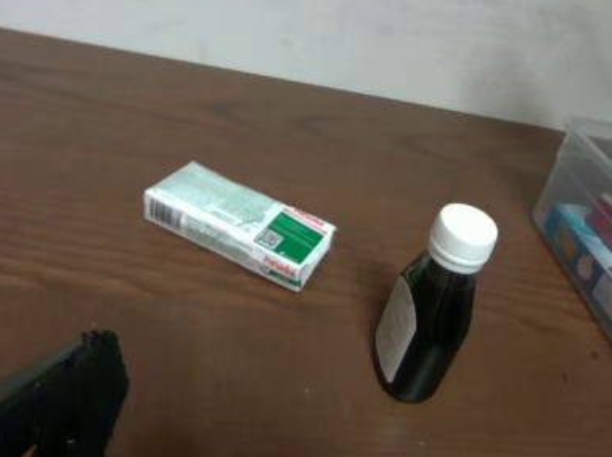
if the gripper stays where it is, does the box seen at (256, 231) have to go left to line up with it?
no
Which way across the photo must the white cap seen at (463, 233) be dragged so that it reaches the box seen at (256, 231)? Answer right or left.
left
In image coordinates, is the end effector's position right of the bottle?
no
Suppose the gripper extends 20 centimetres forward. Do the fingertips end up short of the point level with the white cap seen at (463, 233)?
no
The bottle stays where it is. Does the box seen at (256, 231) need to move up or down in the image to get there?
down
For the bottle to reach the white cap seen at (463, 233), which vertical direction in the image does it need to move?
up
